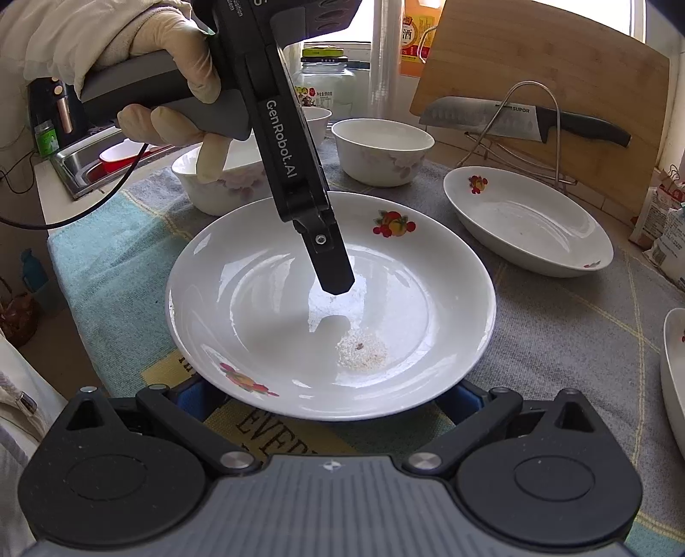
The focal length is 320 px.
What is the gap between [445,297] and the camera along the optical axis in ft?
0.543

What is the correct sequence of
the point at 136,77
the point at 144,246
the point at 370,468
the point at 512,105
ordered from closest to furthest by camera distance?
the point at 370,468, the point at 136,77, the point at 144,246, the point at 512,105

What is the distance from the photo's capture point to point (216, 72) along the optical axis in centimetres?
11.9

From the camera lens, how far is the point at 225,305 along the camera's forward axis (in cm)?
15.6

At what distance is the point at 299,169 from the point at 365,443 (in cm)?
11.5

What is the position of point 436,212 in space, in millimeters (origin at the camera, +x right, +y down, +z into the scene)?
(95, -72, 291)

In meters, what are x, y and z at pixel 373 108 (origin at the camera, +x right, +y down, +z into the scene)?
(0.059, -0.280, 0.447)

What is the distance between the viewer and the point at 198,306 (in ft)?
0.464

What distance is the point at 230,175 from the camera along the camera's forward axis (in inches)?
9.20

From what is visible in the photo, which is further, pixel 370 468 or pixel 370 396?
pixel 370 396

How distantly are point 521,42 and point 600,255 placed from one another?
303mm

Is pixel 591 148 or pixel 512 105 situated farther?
pixel 512 105

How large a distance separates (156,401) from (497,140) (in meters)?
0.426

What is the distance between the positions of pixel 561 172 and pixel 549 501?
39.0 cm

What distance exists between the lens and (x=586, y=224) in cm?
24.6

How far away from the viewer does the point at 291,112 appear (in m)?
0.108

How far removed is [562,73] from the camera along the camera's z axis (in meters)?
0.257

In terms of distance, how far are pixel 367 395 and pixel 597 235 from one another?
0.273 m

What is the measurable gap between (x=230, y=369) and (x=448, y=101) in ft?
1.379

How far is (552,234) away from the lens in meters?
0.267

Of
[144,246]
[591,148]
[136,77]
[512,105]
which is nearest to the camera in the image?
[136,77]

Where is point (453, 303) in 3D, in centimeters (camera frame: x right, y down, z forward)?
(6.1, 0.7, 15.9)

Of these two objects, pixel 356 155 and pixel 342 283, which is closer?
pixel 342 283
